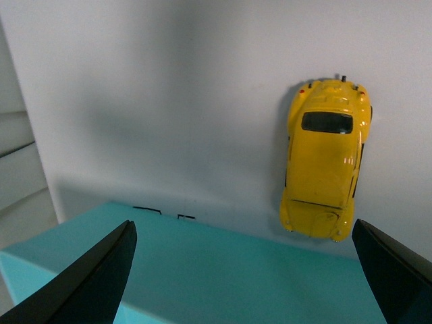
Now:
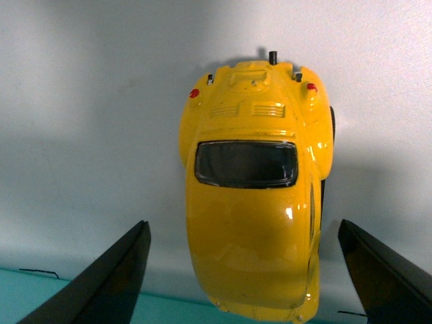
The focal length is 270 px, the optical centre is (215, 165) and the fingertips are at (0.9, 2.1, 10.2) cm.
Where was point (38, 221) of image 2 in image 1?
[165, 169]
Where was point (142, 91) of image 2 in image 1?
[265, 91]
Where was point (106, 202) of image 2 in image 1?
[219, 158]
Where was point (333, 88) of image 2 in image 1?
[373, 98]
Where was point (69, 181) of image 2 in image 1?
[199, 142]
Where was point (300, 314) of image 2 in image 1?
[339, 230]
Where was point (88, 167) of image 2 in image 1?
[215, 133]
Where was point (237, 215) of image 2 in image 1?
[321, 144]
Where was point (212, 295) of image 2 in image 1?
[290, 204]
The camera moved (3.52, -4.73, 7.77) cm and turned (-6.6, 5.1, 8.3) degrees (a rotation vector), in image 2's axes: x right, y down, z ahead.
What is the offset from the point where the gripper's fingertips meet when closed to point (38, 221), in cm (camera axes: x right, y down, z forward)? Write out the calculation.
In image 1: (165, 169)
Lens distortion: small
Without the rotation = (165, 169) rotated by (6.6, -5.1, -8.3) degrees = (138, 147)
Disparity in x = 138 - 38 = 100 px
Pixels from centre = 138 - 215 = -77 px
Depth = (focal length * move right - pixels from centre * move ahead) / disparity = (270 * 3.52 - (-77) * 7.77) / 100 = (950.4 - (-598.29)) / 100 = 1548.69 / 100 = 15.5 cm
Right of the camera = (x - centre x) * depth / focal length = (38 - 215) * 15.5 / 270 = -10.2 cm
Down from the camera = (y - centre y) * depth / focal length = (221 - 165) * 15.5 / 270 = 3.2 cm
Offset = (right, down, depth) - fingertips = (-10.2, 3.2, 15.5) - (0.9, 2.1, 10.2) = (-11.1, 1.1, 5.3) cm
Between the fingers? no
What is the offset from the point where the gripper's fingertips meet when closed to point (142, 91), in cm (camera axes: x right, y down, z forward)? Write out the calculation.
In image 1: (265, 91)
Lens distortion: small
Without the rotation = (265, 91) rotated by (6.6, -5.1, -8.3) degrees = (228, 52)
Disparity in x = 228 - 142 = 86 px
Pixels from centre = 228 - 215 = 13 px
Depth = (focal length * move right - pixels from centre * move ahead) / disparity = (270 * 3.52 - 13 * 7.77) / 86 = (950.4 - 101.01) / 86 = 849.39 / 86 = 9.9 cm
Right of the camera = (x - centre x) * depth / focal length = (142 - 215) * 9.9 / 270 = -2.7 cm
Down from the camera = (y - centre y) * depth / focal length = (91 - 165) * 9.9 / 270 = -2.7 cm
Offset = (right, down, depth) - fingertips = (-2.7, -2.7, 9.9) - (0.9, 2.1, 10.2) = (-3.6, -4.8, -0.3) cm
Between the fingers? no
